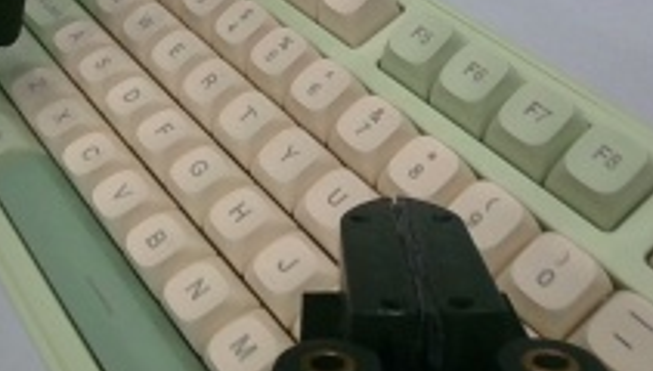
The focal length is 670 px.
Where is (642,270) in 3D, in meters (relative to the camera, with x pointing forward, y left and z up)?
(0.133, -0.063, -0.017)

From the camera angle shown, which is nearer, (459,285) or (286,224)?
(459,285)

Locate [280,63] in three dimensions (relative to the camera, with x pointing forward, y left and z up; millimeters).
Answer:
(180, 12, 32)

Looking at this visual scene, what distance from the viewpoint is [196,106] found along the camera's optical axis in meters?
0.185

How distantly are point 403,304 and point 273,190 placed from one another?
0.303 ft

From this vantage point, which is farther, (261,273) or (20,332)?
(20,332)

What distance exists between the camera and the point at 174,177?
169mm

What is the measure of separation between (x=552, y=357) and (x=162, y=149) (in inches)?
5.09

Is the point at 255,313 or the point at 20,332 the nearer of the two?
the point at 255,313

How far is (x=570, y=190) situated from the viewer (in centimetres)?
14.2

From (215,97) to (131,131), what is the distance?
2.5 cm

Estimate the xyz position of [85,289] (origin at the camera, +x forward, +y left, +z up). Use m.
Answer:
(0.157, 0.057, -0.024)

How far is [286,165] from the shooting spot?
163 millimetres

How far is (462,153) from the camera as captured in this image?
0.157 metres

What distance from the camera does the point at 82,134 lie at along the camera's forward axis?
0.615ft

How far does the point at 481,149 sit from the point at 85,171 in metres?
0.102

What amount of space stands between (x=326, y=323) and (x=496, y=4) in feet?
0.564

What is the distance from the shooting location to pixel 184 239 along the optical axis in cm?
15.9

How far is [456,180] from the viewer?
14.8 centimetres

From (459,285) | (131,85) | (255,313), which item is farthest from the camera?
(131,85)

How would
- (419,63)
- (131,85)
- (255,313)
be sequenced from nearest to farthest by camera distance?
(255,313) < (419,63) < (131,85)

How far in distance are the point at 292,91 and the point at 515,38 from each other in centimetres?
8.4

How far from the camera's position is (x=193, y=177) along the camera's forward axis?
0.168 metres
